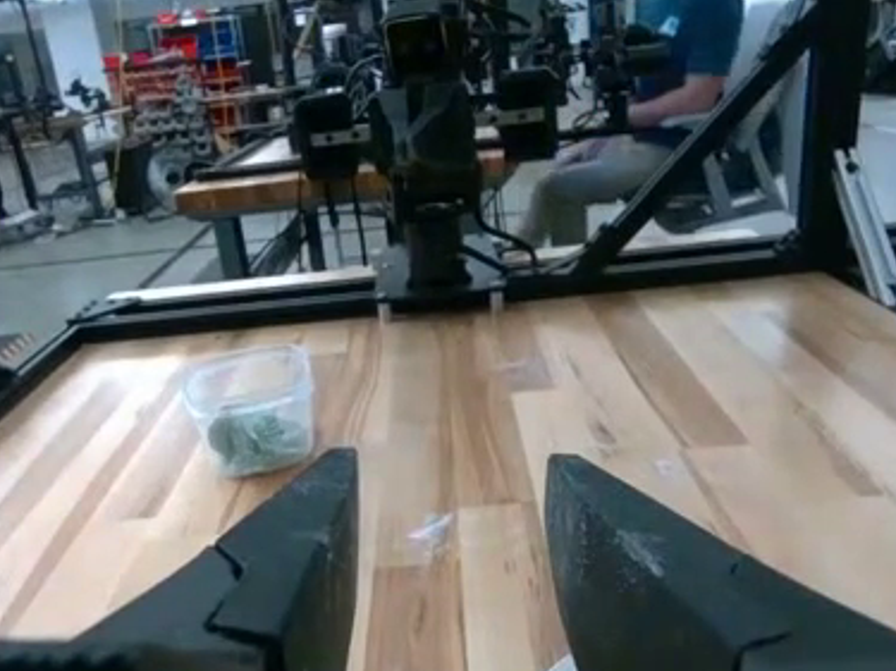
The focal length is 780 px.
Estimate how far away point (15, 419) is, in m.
0.630
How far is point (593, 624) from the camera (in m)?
0.087
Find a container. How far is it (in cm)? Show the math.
Position in the image: (247, 438)
Endpoints: (194, 421), (311, 402)
Span in the image = sqrt((311 - 194)^2 + (421 - 402)^2) = 119 px
Actual span: about 7.5 cm
Distance = focal length * actual span / span in the image = 780 * 7.5 / 119 = 49.2 cm
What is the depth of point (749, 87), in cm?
68.6
